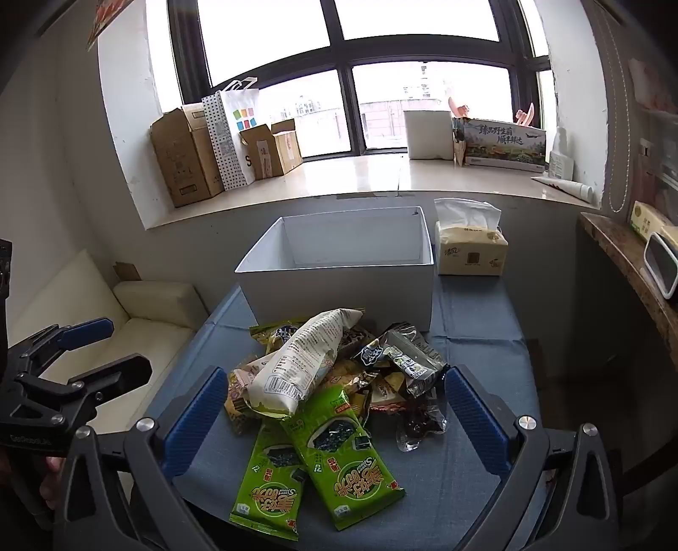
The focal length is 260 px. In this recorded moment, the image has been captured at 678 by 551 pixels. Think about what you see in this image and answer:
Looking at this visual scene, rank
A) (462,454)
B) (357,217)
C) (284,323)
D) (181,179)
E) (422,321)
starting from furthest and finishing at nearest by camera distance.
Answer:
1. (181,179)
2. (357,217)
3. (284,323)
4. (422,321)
5. (462,454)

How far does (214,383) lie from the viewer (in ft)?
0.315

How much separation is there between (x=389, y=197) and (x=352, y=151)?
595 mm

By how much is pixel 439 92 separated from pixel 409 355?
3.413 ft

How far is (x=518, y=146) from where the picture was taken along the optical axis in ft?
1.880

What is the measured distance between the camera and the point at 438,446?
238mm

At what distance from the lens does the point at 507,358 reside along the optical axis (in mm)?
301

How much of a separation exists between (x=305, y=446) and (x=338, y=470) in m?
0.041

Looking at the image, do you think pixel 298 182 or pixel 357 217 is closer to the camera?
pixel 357 217

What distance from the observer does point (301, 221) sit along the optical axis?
0.522 metres

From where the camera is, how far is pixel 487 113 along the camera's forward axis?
0.733 meters

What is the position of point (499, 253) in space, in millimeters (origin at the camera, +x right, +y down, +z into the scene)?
(303, -75, 406)

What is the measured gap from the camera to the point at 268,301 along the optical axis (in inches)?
15.64

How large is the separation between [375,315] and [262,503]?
0.953 feet

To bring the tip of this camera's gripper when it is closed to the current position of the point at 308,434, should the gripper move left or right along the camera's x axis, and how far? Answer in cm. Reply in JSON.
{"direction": "left", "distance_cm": 2.7}

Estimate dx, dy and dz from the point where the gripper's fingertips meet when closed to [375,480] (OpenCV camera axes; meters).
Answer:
(0.039, 0.144, 0.074)

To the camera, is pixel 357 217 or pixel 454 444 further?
pixel 357 217

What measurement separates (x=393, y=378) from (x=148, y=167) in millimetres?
1102

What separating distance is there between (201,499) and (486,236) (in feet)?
1.972

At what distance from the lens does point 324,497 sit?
196 millimetres

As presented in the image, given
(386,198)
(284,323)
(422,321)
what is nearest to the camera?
(422,321)

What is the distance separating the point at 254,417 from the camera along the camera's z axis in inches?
11.88

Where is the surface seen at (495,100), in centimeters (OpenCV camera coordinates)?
(65.1, -78.2, 68.1)

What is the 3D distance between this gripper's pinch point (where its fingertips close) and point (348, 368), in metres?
0.186

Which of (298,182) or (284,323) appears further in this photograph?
(298,182)

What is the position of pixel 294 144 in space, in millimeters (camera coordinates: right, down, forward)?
(-164, -615, 938)

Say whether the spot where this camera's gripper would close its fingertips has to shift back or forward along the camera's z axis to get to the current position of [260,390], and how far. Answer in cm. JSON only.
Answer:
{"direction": "forward", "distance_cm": 7.0}
